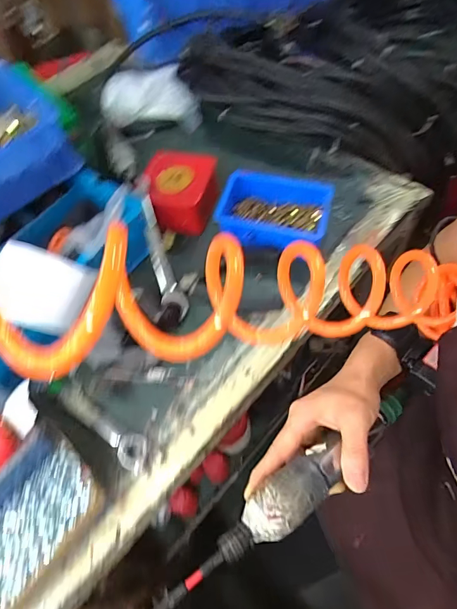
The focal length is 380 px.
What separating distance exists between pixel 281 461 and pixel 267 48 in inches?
25.26

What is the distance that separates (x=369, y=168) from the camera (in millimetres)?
588

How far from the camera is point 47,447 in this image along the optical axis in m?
0.40

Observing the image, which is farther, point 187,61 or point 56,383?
point 187,61

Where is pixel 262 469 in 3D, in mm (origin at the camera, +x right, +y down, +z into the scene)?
(30, 143, 325)

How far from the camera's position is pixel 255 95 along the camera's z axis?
603 millimetres

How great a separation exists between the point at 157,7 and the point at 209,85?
0.24 meters

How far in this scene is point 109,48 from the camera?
2.680 ft

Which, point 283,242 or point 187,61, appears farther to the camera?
point 187,61

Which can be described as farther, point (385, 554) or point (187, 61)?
point (187, 61)

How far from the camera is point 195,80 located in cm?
65.0

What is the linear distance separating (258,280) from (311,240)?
0.09 meters

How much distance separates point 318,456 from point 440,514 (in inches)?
8.60

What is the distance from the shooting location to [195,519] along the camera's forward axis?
2.386ft

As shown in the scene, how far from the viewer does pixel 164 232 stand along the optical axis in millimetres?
551

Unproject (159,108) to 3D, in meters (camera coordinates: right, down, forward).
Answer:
(-0.122, -0.346, 0.662)

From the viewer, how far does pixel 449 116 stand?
25.46 inches

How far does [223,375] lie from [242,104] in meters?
0.43

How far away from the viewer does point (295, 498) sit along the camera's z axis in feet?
0.97

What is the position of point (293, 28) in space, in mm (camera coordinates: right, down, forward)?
(114, -485, 659)

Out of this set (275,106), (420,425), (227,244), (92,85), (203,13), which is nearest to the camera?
(227,244)

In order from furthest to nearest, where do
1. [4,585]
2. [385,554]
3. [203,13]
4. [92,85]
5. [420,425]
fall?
[92,85] → [203,13] → [385,554] → [420,425] → [4,585]

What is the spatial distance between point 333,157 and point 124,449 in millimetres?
518
